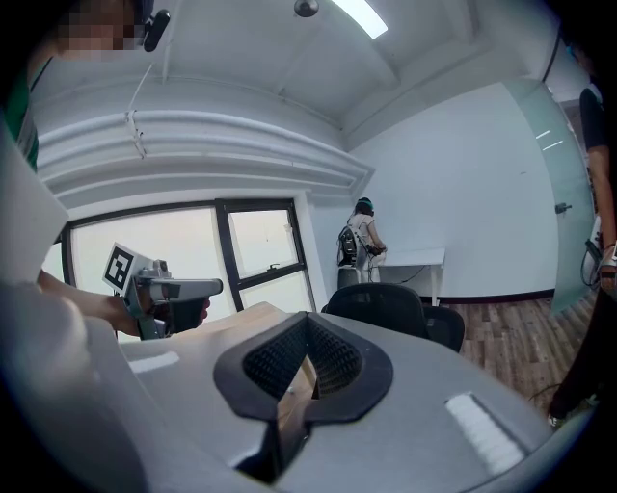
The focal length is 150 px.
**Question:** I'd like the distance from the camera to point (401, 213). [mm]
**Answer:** 1698 millimetres

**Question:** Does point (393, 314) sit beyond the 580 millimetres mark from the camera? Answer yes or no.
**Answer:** no

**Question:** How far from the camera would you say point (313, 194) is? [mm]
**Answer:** 1756 millimetres

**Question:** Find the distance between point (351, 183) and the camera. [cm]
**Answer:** 221.8 centimetres

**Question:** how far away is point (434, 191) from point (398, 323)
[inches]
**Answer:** 69.8 inches

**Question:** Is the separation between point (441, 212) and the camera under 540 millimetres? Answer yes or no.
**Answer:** no

